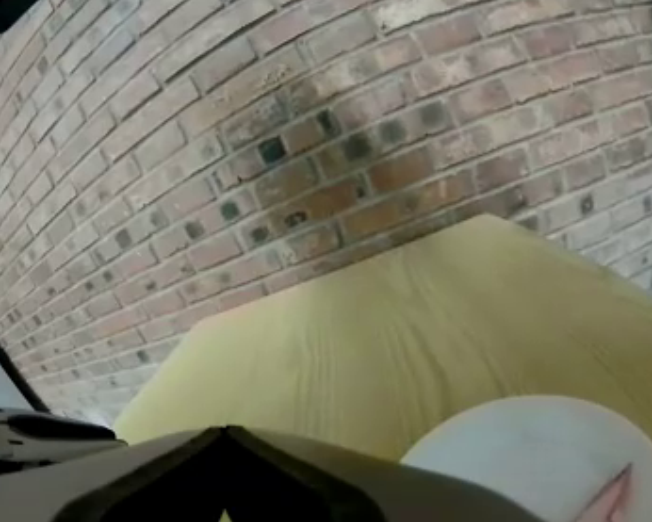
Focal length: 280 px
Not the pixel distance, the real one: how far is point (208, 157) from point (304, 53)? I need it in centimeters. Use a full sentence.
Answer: The Euclidean distance from point (208, 157) to point (304, 53) measures 24.4 centimeters.
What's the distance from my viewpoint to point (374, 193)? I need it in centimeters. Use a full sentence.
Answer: From the viewpoint of this photo, point (374, 193) is 50.5 centimeters away.
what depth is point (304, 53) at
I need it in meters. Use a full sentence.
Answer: Point (304, 53) is at a depth of 0.427 meters.
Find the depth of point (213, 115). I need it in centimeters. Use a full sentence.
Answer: Point (213, 115) has a depth from the camera of 45.1 centimeters.
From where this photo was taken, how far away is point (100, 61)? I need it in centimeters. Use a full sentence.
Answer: From the viewpoint of this photo, point (100, 61) is 39.0 centimeters away.
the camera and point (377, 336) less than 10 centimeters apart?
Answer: no
